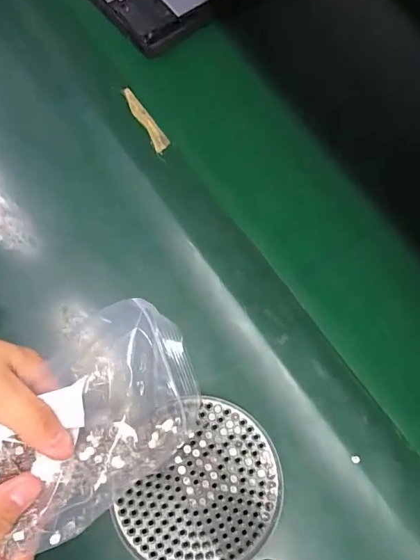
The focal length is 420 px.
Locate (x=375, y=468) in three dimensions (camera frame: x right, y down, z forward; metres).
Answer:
(0.120, 0.140, 0.296)

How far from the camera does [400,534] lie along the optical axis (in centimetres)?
27.2

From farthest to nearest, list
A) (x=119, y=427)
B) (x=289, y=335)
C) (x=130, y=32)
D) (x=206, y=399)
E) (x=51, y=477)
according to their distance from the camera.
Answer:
(x=130, y=32), (x=289, y=335), (x=206, y=399), (x=119, y=427), (x=51, y=477)

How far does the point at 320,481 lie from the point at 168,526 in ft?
0.363

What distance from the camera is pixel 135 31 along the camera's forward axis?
0.412 meters

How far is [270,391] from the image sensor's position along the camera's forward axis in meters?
0.313

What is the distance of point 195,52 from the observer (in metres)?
0.431

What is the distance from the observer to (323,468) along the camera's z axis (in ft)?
0.958

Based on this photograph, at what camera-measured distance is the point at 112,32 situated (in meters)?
0.430

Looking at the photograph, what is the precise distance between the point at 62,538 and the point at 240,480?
11.9 cm

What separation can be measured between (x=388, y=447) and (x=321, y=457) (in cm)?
5.5

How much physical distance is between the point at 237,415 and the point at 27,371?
144mm

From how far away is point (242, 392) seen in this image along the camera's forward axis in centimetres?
31.4

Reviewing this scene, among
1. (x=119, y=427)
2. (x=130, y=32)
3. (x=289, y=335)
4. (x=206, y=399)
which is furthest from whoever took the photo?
(x=130, y=32)

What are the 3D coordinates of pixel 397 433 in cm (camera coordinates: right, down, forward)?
(14.4, 12.1, 31.7)

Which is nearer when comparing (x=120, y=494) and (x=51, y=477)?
(x=51, y=477)

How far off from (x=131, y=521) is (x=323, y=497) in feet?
0.436

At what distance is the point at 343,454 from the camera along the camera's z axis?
297 millimetres

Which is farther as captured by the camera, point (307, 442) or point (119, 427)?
point (307, 442)

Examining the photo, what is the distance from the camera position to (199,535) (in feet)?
0.863

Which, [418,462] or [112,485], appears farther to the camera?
[418,462]

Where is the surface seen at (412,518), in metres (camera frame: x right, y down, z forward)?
(0.143, 0.172, 0.286)

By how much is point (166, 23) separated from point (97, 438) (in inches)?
14.72
